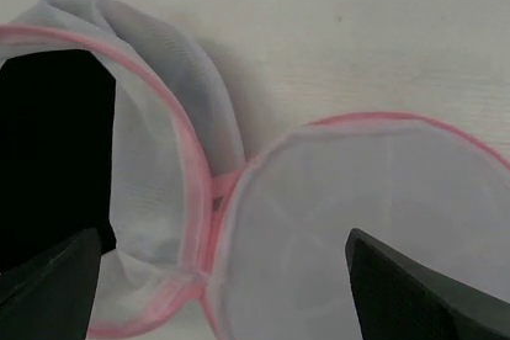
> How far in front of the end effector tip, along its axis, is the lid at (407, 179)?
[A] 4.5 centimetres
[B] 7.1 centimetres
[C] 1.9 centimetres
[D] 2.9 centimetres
B
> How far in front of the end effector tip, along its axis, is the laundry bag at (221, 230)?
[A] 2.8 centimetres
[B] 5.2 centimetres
B
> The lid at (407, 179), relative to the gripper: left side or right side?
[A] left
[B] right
B
